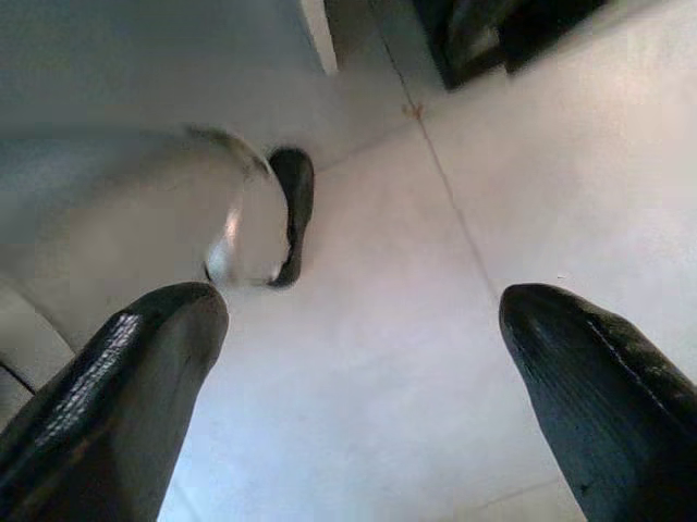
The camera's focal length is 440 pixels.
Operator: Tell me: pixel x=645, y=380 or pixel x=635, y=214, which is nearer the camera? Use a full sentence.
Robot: Measured from the camera, the closer of pixel x=645, y=380 and pixel x=635, y=214 is pixel x=645, y=380.
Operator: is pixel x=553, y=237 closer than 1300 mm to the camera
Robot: yes
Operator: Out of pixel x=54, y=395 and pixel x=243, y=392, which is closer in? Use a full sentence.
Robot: Of pixel x=54, y=395 and pixel x=243, y=392, nearest the camera position is pixel x=54, y=395.
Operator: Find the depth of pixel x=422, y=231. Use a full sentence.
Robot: The depth of pixel x=422, y=231 is 570 mm.
